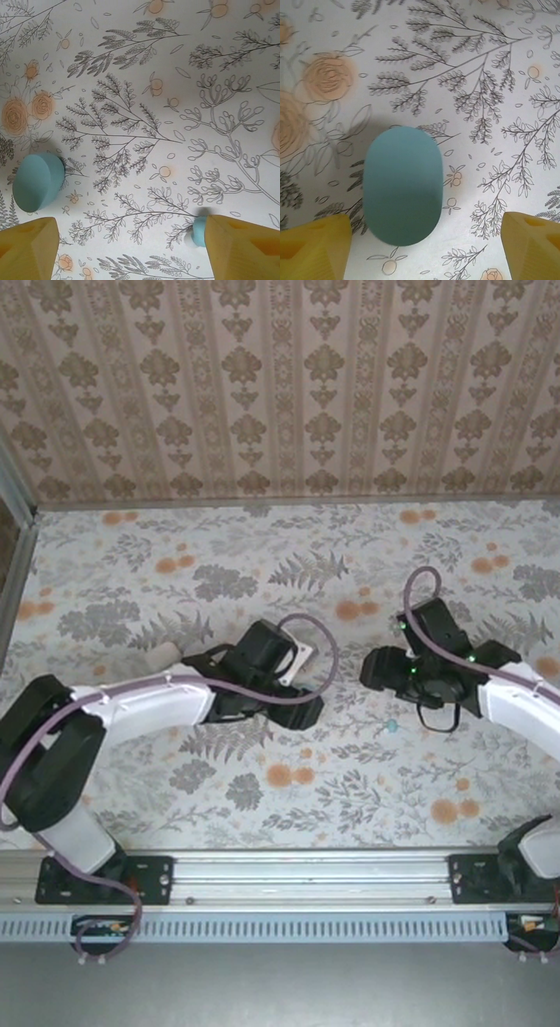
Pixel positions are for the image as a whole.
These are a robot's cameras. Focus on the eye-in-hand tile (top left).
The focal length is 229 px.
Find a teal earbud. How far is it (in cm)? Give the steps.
Position in the image: (197, 230)
Edges: (198, 246), (199, 216)
Size in pixels = sqrt((199 - 198)^2 + (246 - 216)^2) = 30 px
Actual size ≈ 2.1 cm
Distance from the camera = focal length * actual size / size in pixels = 229 * 2.1 / 30 = 16.0 cm
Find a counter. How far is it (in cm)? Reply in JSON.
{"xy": [174, 87], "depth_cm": 17.5}
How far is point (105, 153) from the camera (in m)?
0.203
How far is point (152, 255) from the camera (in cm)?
19.1
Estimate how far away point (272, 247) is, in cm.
7.2
